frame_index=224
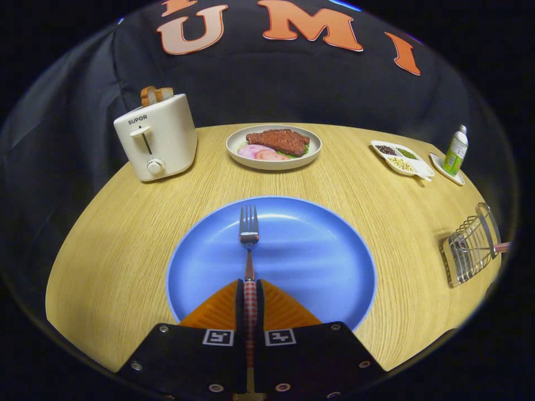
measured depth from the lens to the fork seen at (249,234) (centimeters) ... 18.4
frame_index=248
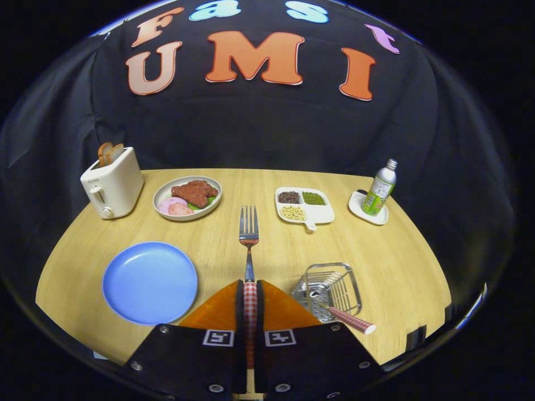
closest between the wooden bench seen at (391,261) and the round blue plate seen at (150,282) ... round blue plate
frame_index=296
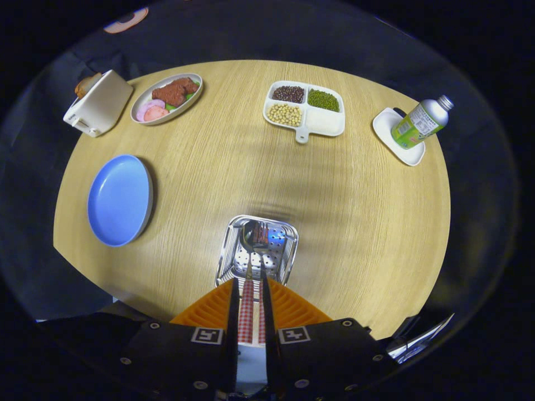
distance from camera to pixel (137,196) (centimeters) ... 28.0
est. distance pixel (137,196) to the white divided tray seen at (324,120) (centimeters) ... 37.8
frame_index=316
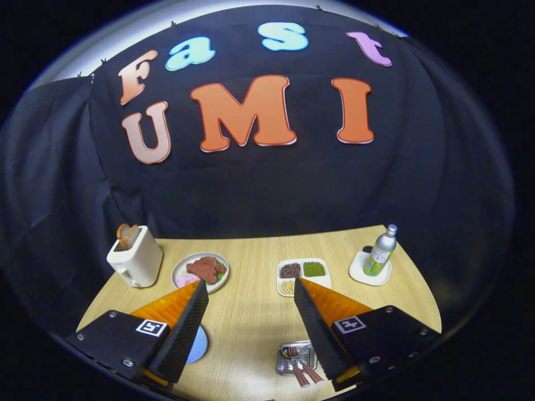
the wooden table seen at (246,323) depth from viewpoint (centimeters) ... 34.9
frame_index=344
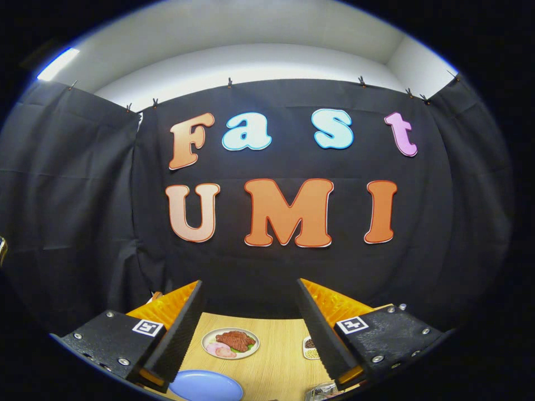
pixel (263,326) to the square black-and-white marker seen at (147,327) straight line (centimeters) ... 70.7
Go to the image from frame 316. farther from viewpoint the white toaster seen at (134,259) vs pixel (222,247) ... pixel (222,247)
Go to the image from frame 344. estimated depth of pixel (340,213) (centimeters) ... 67.8
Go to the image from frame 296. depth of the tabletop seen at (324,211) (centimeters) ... 27.2
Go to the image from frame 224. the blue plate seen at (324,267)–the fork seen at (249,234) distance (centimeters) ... 8.8
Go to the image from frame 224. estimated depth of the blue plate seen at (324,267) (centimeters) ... 17.0
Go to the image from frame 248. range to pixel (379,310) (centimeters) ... 23.2
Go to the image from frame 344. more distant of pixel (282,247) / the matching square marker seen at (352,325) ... pixel (282,247)
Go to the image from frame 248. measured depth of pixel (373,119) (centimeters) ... 57.9
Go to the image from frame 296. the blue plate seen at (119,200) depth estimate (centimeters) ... 28.1
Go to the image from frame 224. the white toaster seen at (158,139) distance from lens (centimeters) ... 24.7
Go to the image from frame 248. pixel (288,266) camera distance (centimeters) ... 33.0
